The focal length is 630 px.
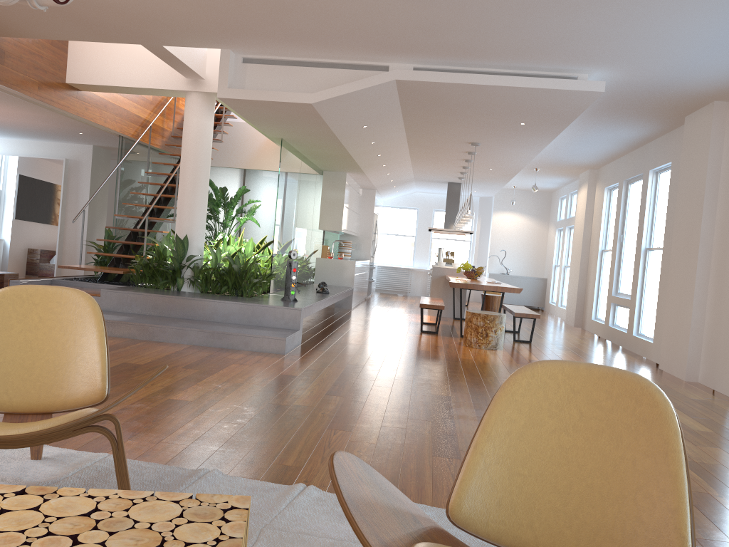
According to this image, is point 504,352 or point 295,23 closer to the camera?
point 295,23

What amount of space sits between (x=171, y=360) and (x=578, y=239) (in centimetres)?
817

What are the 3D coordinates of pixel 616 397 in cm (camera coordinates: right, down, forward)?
(65, 32, 163)

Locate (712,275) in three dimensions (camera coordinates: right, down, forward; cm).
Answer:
(332, 2, 602)

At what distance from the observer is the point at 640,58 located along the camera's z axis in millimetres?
5037

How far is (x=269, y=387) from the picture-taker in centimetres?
434

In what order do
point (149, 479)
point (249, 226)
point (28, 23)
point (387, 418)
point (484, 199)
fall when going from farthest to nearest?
point (484, 199), point (249, 226), point (28, 23), point (387, 418), point (149, 479)

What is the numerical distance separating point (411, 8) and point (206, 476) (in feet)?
11.1

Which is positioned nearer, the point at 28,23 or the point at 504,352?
the point at 28,23

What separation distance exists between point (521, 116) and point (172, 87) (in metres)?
3.79

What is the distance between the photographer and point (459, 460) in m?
3.12

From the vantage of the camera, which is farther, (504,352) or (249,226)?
(249,226)

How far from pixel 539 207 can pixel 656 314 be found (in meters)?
7.57

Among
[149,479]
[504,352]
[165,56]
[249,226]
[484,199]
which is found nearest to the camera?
[149,479]

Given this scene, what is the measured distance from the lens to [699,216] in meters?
6.14

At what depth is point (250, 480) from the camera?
2606 millimetres

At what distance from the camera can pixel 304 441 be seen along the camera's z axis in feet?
10.5

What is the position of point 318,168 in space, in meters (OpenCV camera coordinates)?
(-0.74, -1.69, 10.15)

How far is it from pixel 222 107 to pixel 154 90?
3.48 m

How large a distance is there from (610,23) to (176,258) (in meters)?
4.87

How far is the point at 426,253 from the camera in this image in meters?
15.5

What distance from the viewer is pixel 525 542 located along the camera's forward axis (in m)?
1.53

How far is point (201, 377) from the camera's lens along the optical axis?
4.47 meters
